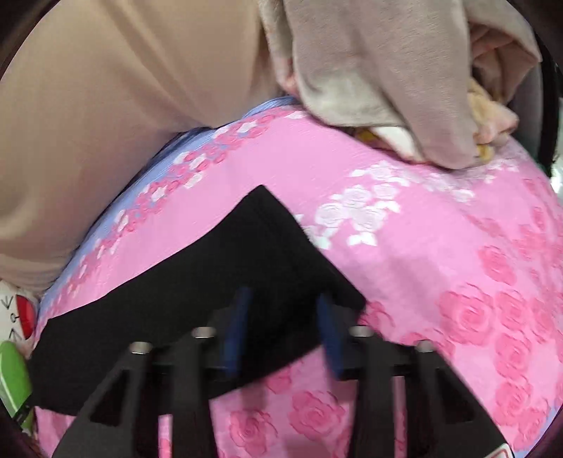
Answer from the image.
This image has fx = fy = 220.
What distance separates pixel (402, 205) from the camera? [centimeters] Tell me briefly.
That's 14.6cm.
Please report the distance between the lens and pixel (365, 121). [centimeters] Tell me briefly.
Looks like 23.2cm.
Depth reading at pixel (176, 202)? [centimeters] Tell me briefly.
The depth is 28.7cm.
